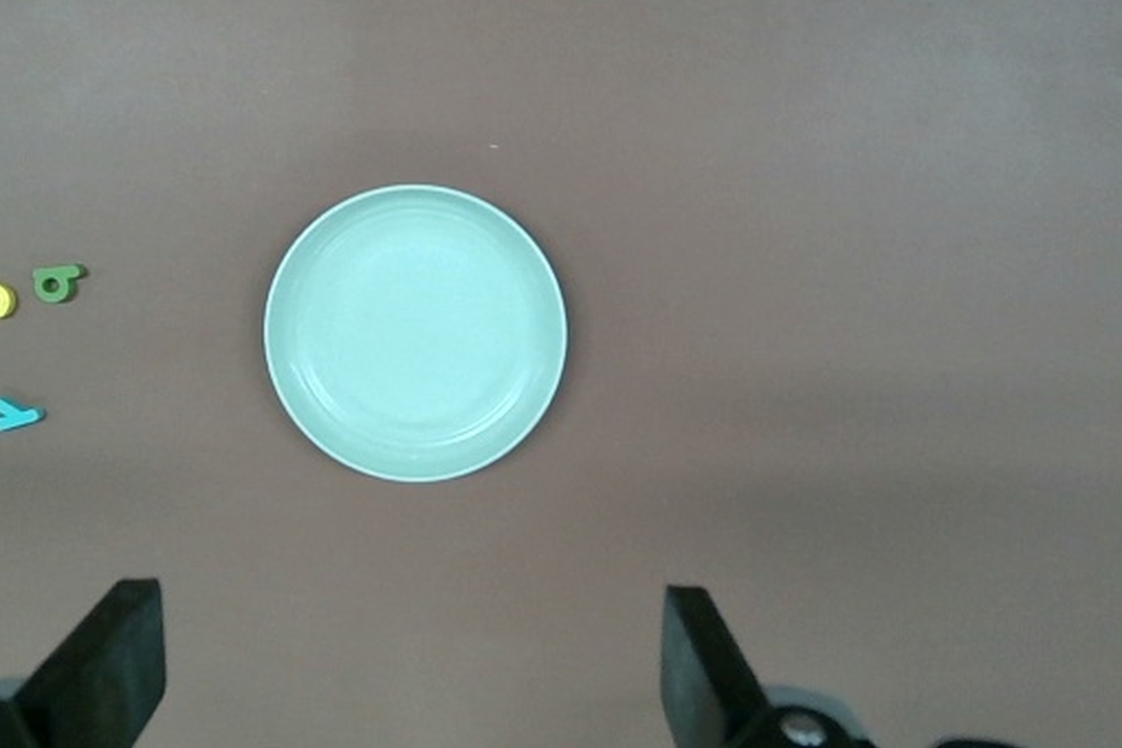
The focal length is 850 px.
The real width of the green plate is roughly 200 millimetres.
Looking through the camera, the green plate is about 579 millimetres away.
